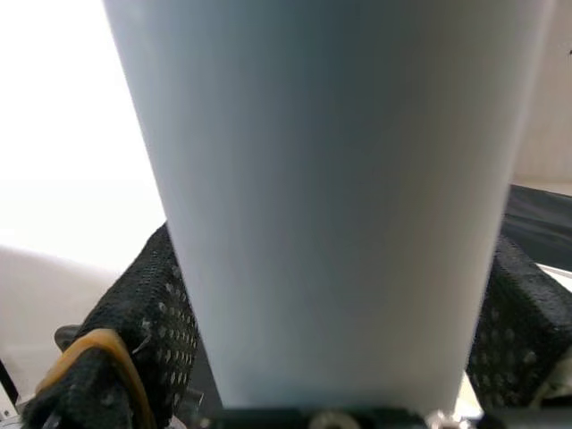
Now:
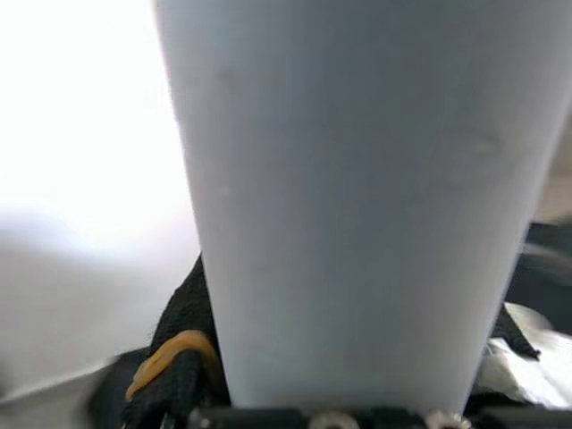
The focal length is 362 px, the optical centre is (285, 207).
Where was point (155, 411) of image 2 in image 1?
on the gripper
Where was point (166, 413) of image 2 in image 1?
on the gripper
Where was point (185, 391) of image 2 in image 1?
on the gripper
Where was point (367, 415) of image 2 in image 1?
on the gripper
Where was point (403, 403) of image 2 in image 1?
on the gripper
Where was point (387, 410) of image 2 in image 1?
on the gripper
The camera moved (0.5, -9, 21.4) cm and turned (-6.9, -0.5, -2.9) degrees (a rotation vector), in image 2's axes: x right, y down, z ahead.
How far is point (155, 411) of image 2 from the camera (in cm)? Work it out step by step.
In image 1: it moves with the camera, so can't triangulate
Depth by eye ≈ 6.4 cm
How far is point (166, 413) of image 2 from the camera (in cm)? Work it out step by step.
In image 1: it moves with the camera, so can't triangulate
Depth by eye ≈ 6.4 cm
